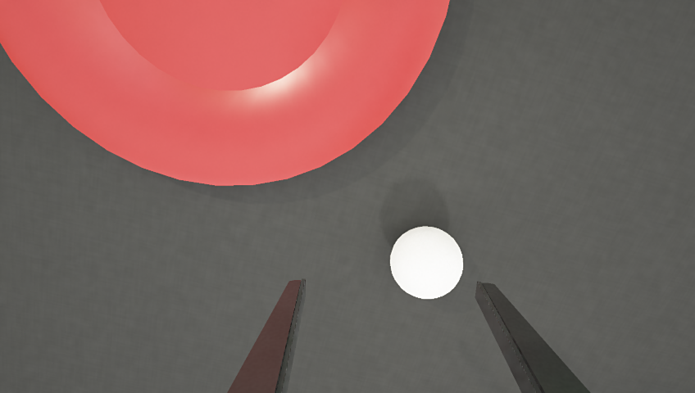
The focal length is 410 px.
For the TCP to aim directly at point <590, 364>, the required in-plane correction is 12.0 centimeters right and 10.5 centimeters down.
The remaining forward travel before the fingers are even with the ball is 6.0 centimeters.
The lateral offset of the ball from the gripper fingertips is 2.1 centimeters right.
In the gripper's forward direction, the gap from the tips to point <530, 18> measures 9.0 centimeters.
The arm's lateral step to align the jaws with point <688, 168> is 14.2 centimeters right.
The side of the gripper that point <530, 18> is on is the right.
